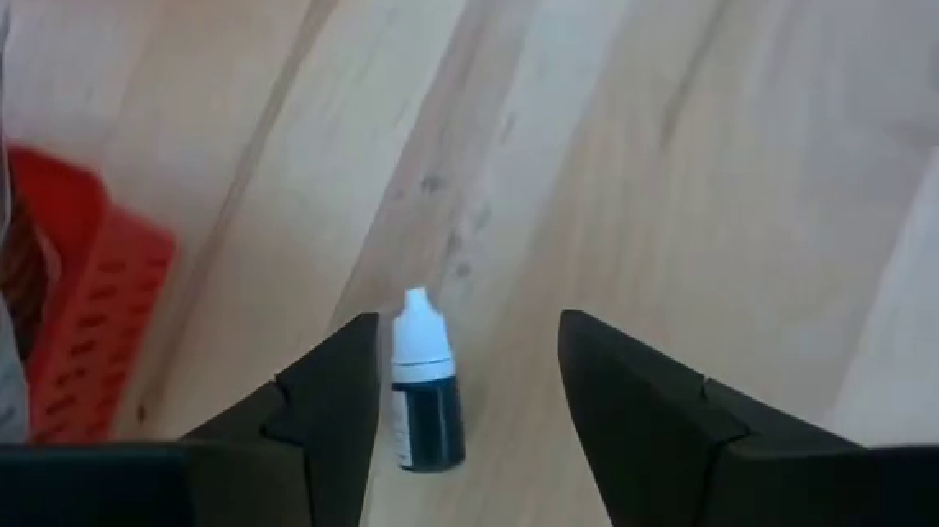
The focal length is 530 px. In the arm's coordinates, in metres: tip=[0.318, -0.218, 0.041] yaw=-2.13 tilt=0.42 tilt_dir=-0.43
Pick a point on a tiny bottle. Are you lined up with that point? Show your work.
Tiny bottle: pixel (425, 396)
Spot straight below the gripper: (462, 312)
Error right in the image ~ -0.010 m
Error up in the image ~ -0.020 m
Image right, in the arm's axes = (cos(yaw), sin(yaw)) = (cos(-2.13), sin(-2.13)) = (-0.531, -0.848)
Image up, in the arm's axes = (-sin(yaw), cos(yaw)) = (0.848, -0.531)
Move = error right * image right + error up * image up = -0.010 * (-0.531, -0.848) + (-0.020) * (0.848, -0.531) = (-0.012, 0.019) m
New position = tip + move = (0.318, -0.218) + (-0.012, 0.019) = (0.306, -0.199) m
Length of the move = sqrt((-0.012)**2 + 0.019**2) = 0.022 m
Lined up (within 0.02 m)? 0.022 >= 0.02, so no
